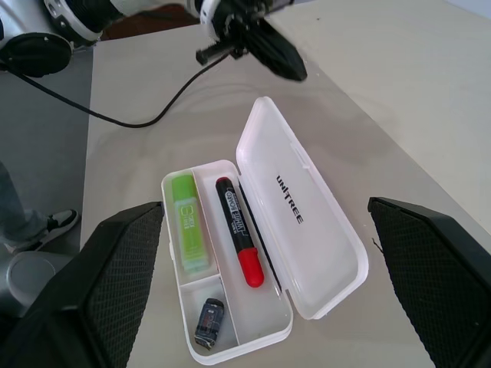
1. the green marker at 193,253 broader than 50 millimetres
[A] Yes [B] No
B
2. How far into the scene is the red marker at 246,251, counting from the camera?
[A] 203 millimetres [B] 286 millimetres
B
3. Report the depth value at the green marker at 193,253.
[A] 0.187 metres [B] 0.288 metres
B
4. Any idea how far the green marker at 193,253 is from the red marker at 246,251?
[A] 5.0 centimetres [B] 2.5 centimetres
A
